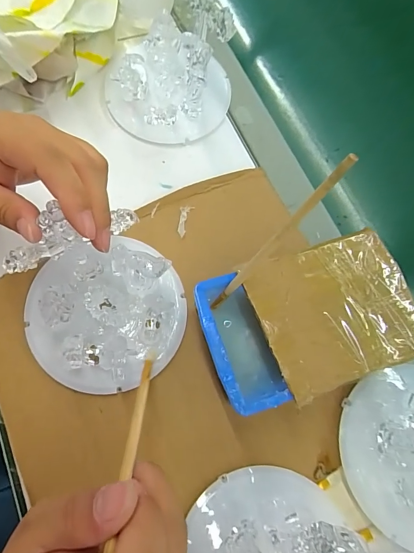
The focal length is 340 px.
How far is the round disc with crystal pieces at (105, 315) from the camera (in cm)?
27.8
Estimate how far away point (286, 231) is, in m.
0.21
